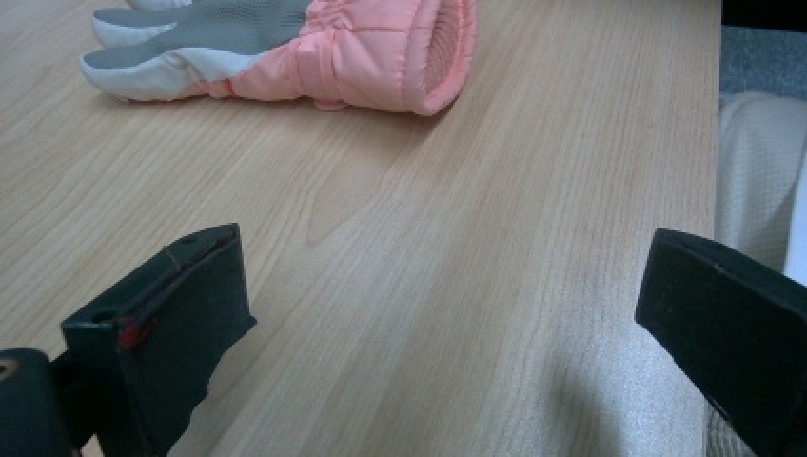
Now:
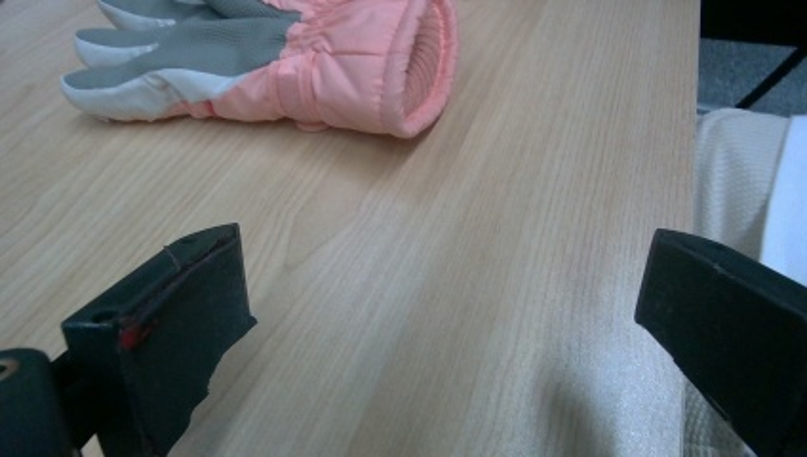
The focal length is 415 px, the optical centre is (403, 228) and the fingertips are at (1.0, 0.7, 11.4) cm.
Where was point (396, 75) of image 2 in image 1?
[419, 51]
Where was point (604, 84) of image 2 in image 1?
[624, 63]
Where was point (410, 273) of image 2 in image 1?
[432, 248]
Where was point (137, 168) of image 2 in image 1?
[158, 147]
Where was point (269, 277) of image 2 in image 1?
[291, 252]
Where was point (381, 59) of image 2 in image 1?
[403, 35]
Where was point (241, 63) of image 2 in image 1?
[260, 41]
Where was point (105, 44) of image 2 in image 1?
[123, 24]
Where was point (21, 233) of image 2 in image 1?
[46, 210]
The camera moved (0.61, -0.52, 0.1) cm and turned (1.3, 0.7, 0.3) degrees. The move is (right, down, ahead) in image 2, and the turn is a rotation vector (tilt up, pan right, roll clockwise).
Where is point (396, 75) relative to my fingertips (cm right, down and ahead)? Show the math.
In image 1: (419, 51)
Lens distortion: small
Corrected for the turn = (419, 51) rotated by (-1.3, -0.7, -0.3) degrees = (413, 62)
Shift in x = 413 - 396 = 17 px
Pixels from centre = 413 - 403 = 10 px
Depth = (focal length * move right - pixels from centre * move ahead) / shift = (415 * 0.61 - 10 * 0.1) / 17 = (253.15 - 1) / 17 = 252.15 / 17 = 14.8 cm
Right of the camera = (x - centre x) * depth / focal length = (396 - 403) * 14.8 / 415 = -0.2 cm
Down from the camera = (y - centre y) * depth / focal length = (75 - 228) * 14.8 / 415 = -5.5 cm
From the fingertips = (right, down, depth) - fingertips = (-0.2, -5.5, 14.8) - (1.0, 0.7, 11.4) = (-1.2, -6.2, 3.4) cm
Between the fingers? no
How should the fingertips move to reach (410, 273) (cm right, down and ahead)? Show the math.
In image 1: (432, 248)
Lens distortion: small
Corrected for the turn = (432, 248) rotated by (-1.3, -0.7, -0.3) degrees = (427, 257)
Shift in x = 427 - 410 = 17 px
Pixels from centre = 427 - 403 = 24 px
Depth = (focal length * move right - pixels from centre * move ahead) / shift = (415 * 0.61 - 24 * 0.1) / 17 = (253.15 - 2.4) / 17 = 250.75 / 17 = 14.8 cm
Right of the camera = (x - centre x) * depth / focal length = (410 - 403) * 14.8 / 415 = 0.2 cm
Down from the camera = (y - centre y) * depth / focal length = (273 - 228) * 14.8 / 415 = 1.6 cm
From the fingertips = (right, down, depth) - fingertips = (0.2, 1.6, 14.8) - (1.0, 0.7, 11.4) = (-0.8, 0.9, 3.4) cm
Between the fingers? no
